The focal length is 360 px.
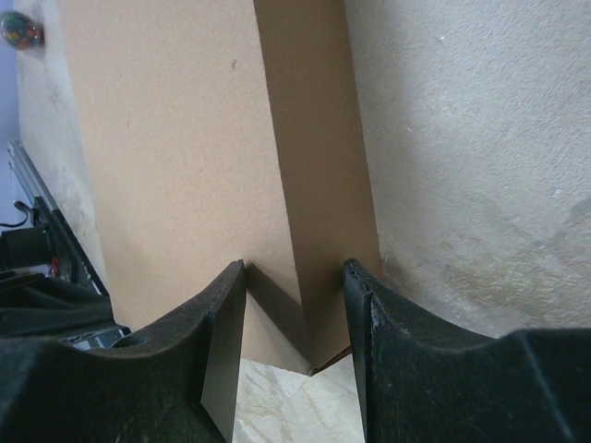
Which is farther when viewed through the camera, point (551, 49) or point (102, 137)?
point (102, 137)

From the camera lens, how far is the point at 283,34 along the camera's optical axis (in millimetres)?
134

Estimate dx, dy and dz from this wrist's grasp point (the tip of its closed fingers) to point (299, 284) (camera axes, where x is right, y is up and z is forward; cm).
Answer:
(0.0, -0.5, -2.1)

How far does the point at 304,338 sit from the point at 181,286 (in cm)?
8.4

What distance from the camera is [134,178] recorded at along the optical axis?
0.665 ft

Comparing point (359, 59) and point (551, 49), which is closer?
point (551, 49)

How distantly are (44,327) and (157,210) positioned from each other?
0.13 m

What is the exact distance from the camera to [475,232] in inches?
5.68

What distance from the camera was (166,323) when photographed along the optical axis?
0.08m

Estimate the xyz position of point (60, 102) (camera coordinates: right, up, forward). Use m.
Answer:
(-0.328, 0.168, 0.487)

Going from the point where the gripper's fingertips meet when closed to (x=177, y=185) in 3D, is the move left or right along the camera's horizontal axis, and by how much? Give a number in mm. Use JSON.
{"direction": "left", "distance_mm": 58}

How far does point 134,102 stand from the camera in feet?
0.62

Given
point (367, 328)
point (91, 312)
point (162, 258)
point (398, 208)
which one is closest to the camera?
point (367, 328)

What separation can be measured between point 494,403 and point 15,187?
37.33 inches

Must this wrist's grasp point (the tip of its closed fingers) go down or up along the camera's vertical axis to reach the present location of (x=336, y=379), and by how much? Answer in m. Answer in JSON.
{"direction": "down", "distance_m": 0.072}

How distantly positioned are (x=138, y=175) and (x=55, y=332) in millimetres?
134

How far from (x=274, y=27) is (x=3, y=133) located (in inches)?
32.14

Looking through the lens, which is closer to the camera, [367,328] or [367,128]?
[367,328]

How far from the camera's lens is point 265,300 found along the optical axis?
0.463 feet

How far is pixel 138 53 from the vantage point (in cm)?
17.9

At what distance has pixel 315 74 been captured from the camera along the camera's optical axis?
147 mm

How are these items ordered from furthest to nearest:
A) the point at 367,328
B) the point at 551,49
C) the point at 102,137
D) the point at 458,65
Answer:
1. the point at 102,137
2. the point at 458,65
3. the point at 551,49
4. the point at 367,328

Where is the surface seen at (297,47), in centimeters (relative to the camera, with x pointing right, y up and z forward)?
(-0.2, 6.9, 14.0)

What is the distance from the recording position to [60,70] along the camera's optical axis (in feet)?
1.53

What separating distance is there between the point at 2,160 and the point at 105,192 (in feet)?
2.30

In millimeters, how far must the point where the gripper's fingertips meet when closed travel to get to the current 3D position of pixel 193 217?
56

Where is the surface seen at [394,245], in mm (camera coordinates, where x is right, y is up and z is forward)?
(44, -9, 170)
